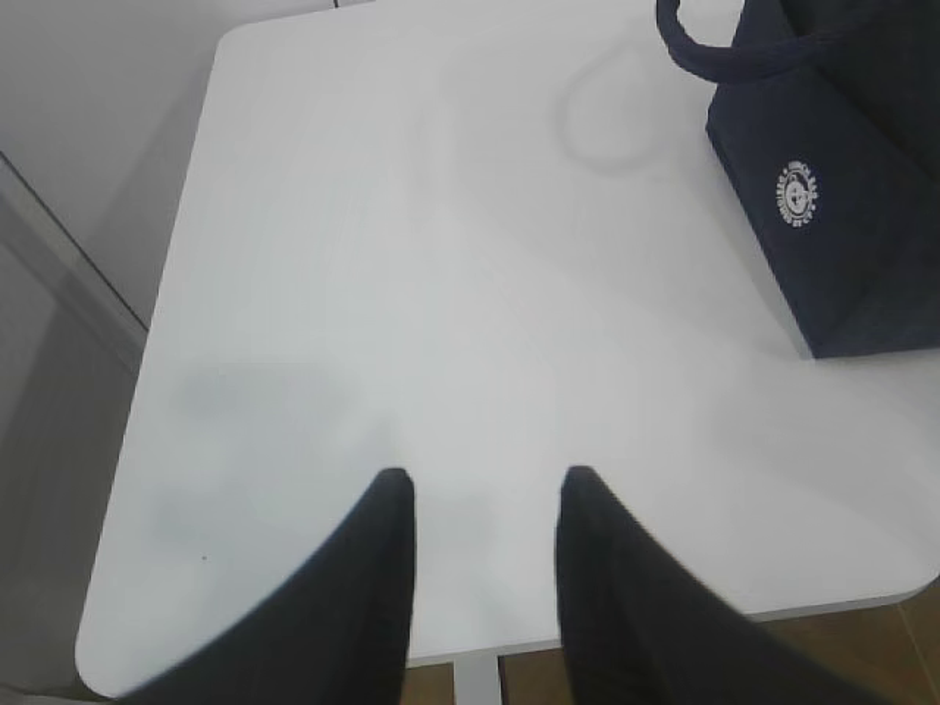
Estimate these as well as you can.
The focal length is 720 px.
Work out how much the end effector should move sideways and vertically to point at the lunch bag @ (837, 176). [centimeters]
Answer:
17.2 cm right / 1.8 cm up
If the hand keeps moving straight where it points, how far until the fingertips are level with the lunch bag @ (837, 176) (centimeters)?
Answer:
approx. 25.4 cm
